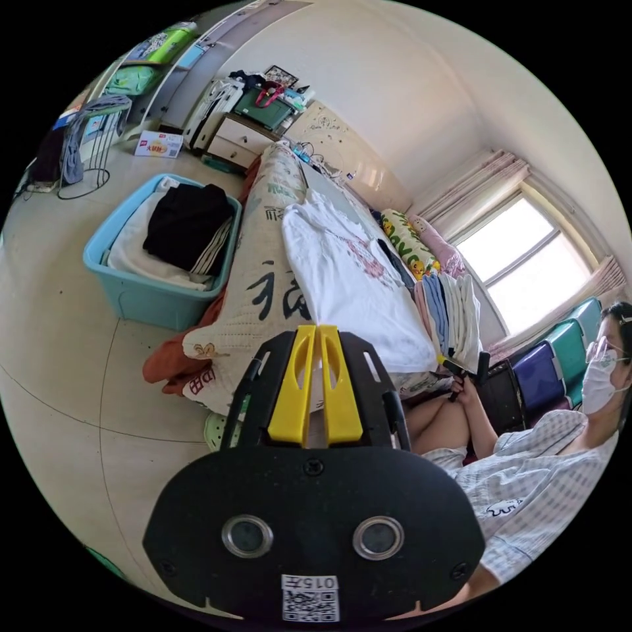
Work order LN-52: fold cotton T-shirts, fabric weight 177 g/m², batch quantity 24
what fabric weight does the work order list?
The listed fabric weight is 177 g/m².
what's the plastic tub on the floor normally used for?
Storing or carrying household items
Between the bed at (x=263, y=289) and the spot at pixel (x=272, y=182), what's the distance? Roughly is fine.
Around 56 cm.
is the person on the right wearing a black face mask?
No, the mask is white.
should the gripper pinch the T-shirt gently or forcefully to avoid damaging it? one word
Gently
Estimate the distance between the camera and the bed at (x=263, y=289). Roughly is fine.
Around 27 cm.
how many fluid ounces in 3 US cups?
3 US cups is 24 US fluid ounces.
How far from the spot at pixel (x=175, y=386) is the spot at pixel (x=303, y=158)? Roughly is fine.
Around 200 cm.
Find the real distance, not the image one, between the spot at pixel (x=180, y=255) and the white short sleeve at (x=349, y=284). Roughly is fine.
Around 48 cm.
